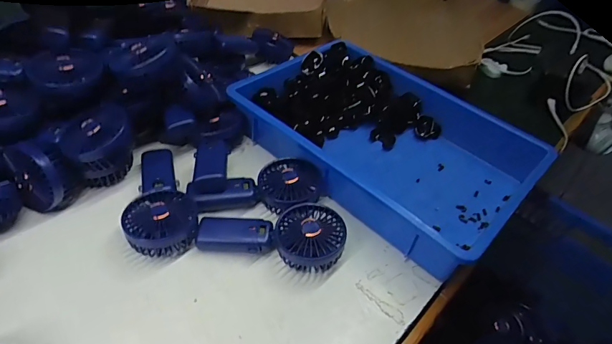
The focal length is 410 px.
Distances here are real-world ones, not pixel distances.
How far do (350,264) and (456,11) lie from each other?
34.85 inches

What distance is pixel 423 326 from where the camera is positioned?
0.485 metres

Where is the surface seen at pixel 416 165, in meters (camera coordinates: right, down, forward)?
(0.182, -0.010, 0.669)

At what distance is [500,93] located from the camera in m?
0.986

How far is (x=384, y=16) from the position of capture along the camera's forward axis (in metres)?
1.208

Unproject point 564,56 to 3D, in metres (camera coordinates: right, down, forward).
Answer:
(0.537, -0.240, 0.843)

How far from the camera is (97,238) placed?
1.741ft

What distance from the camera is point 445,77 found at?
827 mm

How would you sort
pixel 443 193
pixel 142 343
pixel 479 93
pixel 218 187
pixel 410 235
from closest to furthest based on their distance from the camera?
pixel 142 343 → pixel 410 235 → pixel 218 187 → pixel 443 193 → pixel 479 93

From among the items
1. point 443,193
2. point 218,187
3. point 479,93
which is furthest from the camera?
point 479,93

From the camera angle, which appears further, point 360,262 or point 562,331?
point 562,331

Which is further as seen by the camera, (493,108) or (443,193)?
(493,108)

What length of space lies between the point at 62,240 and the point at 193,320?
8.60 inches

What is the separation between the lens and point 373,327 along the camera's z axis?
0.466 metres

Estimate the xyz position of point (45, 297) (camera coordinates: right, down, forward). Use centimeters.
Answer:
(-29.4, 14.2, 45.8)

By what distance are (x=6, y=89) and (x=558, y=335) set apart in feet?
3.858

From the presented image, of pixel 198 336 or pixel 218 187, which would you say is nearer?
pixel 198 336

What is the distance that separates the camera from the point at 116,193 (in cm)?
57.4

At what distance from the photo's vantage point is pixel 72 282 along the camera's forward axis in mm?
477

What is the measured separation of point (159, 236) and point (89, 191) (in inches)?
6.25

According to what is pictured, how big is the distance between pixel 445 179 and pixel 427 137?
0.322 ft

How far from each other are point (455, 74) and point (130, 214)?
0.656 meters

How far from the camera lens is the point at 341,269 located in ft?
1.669
